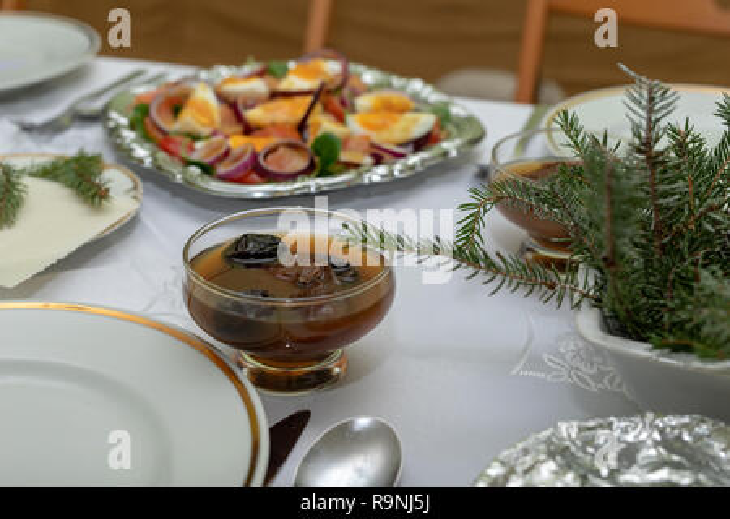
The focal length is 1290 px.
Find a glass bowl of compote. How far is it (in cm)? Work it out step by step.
Location: (286, 292)
Edge pixels: (184, 255), (373, 326)
Apparent size = sqrt((373 - 184)**2 + (326 - 255)**2) = 202 px
Actual size ~ 11.7 cm
Depth = focal length * actual size / apparent size = 1290 * 11.7 / 202 = 74.7 cm
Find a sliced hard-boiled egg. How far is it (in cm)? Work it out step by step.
Location: (391, 125)
Edge pixels: (347, 125), (433, 125)
Apparent size = 433 - 347 = 86 px
Actual size ~ 6.8 cm
Depth = focal length * actual size / apparent size = 1290 * 6.8 / 86 = 102.0 cm
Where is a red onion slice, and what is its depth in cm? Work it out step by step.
Location: (284, 161)
Edge pixels: (255, 164), (313, 158)
Apparent size = sqrt((313 - 255)**2 + (164 - 158)**2) = 58 px
Actual size ~ 4.4 cm
Depth = focal length * actual size / apparent size = 1290 * 4.4 / 58 = 97.9 cm
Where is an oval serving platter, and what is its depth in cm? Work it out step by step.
Location: (302, 185)
Edge pixels: (117, 146), (484, 137)
Apparent size = sqrt((484 - 117)**2 + (146 - 137)**2) = 367 px
Actual size ~ 28.4 cm
Depth = focal length * actual size / apparent size = 1290 * 28.4 / 367 = 99.8 cm
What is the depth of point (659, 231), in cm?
70.7
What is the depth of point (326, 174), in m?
0.96
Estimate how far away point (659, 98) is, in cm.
68.3
